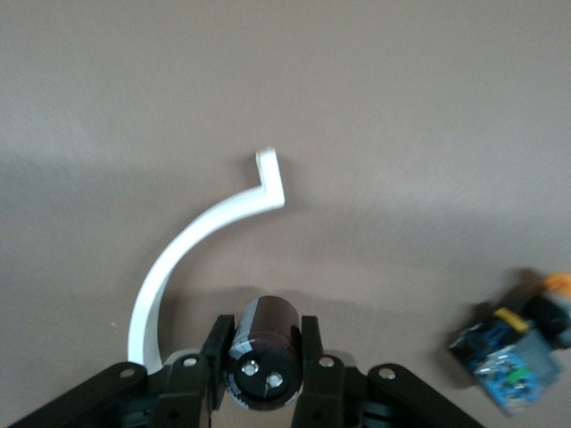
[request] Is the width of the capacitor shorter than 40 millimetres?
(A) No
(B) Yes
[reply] (B) Yes
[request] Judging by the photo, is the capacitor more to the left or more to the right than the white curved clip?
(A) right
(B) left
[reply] (A) right
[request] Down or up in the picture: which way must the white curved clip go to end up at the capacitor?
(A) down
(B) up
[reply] (A) down
